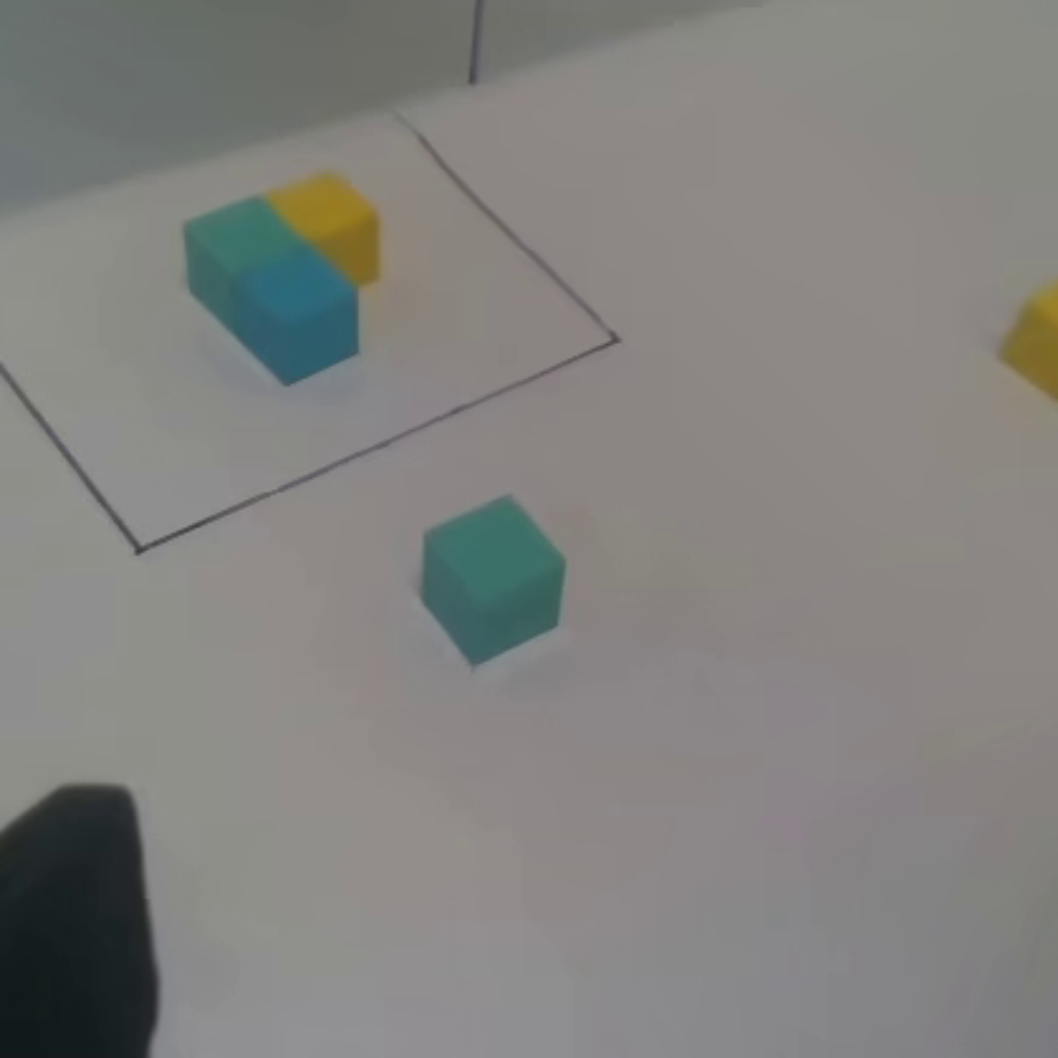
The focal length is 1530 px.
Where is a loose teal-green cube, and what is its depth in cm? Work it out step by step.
Position in the image: (493, 579)
Edge pixels: (461, 516), (524, 642)
Size in pixels = sqrt((524 - 461)^2 + (642 - 516)^2) = 141 px
Physical size ≈ 5.0 cm
Depth = focal length * physical size / size in pixels = 1530 * 5.0 / 141 = 54.3 cm
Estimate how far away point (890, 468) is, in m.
0.625
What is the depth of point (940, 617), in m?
0.574
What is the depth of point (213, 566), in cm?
56.1
